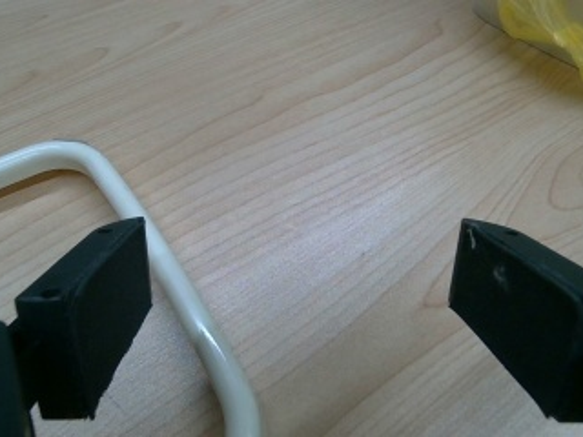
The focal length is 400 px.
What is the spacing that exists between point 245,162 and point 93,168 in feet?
0.207

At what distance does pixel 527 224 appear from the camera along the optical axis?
16.4 centimetres

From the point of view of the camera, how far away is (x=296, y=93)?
8.18 inches

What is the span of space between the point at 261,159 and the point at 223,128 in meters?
0.028

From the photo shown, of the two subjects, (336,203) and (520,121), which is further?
(520,121)

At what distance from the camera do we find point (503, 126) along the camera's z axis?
0.198 metres

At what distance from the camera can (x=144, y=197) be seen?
0.163m

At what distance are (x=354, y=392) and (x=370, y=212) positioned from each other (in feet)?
0.233

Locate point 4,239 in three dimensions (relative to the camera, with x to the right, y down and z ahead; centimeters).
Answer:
(-11.4, 0.8, 14.8)

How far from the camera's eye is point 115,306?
0.077 metres

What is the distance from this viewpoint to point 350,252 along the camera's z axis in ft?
0.500

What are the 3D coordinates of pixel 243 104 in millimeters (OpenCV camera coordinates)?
(-25, -58, 201)

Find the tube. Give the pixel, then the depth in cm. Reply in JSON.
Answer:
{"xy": [175, 274], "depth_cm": 12.6}

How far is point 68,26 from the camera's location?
242 millimetres

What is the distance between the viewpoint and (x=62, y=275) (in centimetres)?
6.8

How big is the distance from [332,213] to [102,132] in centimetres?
11.8

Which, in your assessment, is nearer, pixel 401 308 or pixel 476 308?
pixel 476 308

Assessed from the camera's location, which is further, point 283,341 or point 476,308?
point 283,341
